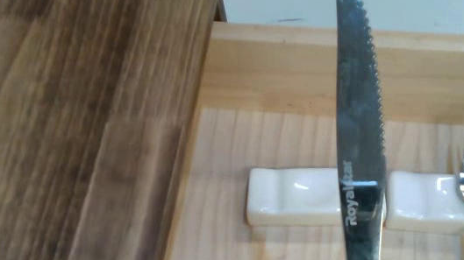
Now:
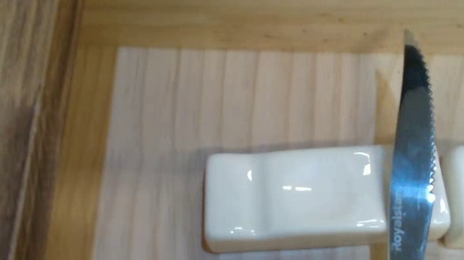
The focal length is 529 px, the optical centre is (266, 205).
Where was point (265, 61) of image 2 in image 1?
[287, 119]
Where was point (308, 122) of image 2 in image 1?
[310, 155]
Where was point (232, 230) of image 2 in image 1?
[262, 208]
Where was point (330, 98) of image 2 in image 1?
[324, 142]
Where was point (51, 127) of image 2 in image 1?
[187, 137]
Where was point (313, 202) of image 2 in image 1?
[309, 196]
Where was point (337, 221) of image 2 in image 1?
[322, 207]
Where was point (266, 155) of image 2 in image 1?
[284, 170]
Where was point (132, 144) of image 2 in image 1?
[205, 162]
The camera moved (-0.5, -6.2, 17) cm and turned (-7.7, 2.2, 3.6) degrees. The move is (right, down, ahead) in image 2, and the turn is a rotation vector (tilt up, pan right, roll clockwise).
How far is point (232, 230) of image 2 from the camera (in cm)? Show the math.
In image 1: (262, 208)
Lens distortion: small
Without the rotation = (262, 208) rotated by (7.7, -2.2, -3.6) degrees = (239, 137)
Shift in y = 137 - 230 = -93 px
Pixels from centre = 137 - 205 = -68 px
Depth = (focal length * move down - pixels from centre * move ahead) / shift = (529 * (-6.2) - (-68) * 17) / (-93) = (-3279.8 - (-1156)) / (-93) = -2123.8 / (-93) = 22.8 cm
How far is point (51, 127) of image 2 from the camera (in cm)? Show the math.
In image 1: (187, 137)
Lens distortion: small
Without the rotation = (187, 137) rotated by (7.7, -2.2, -3.6) degrees = (157, 68)
Shift in x = 157 - 51 = 106 px
Pixels from centre = 157 - 266 = -109 px
Depth = (focal length * move right - pixels from centre * move ahead) / shift = (529 * (-0.5) - (-109) * 17) / 106 = (-264.5 - (-1853)) / 106 = 1588.5 / 106 = 15.0 cm
